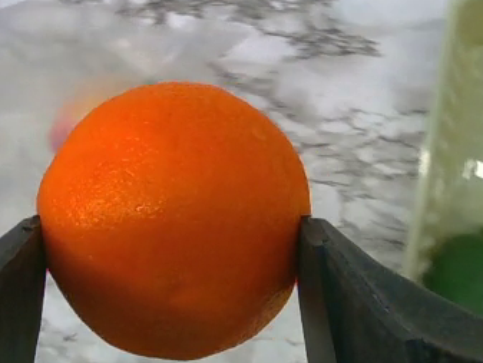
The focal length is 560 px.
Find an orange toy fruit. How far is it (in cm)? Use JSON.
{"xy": [174, 218], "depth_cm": 12.7}
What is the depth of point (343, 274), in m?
0.100
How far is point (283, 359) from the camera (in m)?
0.413
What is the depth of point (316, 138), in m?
0.421
